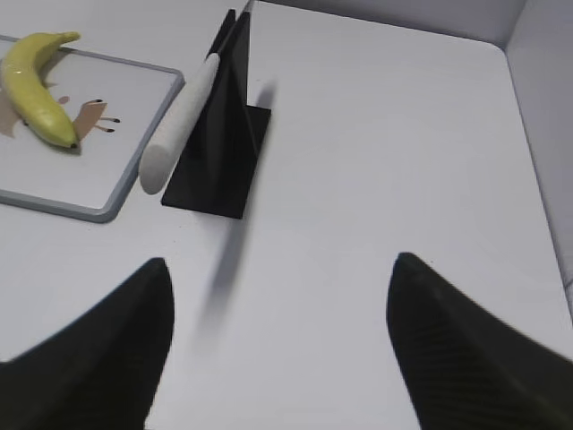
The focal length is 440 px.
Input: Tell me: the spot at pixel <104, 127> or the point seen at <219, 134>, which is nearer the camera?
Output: the point seen at <219, 134>
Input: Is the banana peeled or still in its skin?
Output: The banana is still in its skin.
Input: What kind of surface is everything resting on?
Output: A plain white tabletop
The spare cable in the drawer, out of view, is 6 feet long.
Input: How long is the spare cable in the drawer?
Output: 6 feet
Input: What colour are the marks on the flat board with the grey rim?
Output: Brown or tan
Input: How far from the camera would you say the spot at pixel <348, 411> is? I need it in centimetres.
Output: 32.6 cm
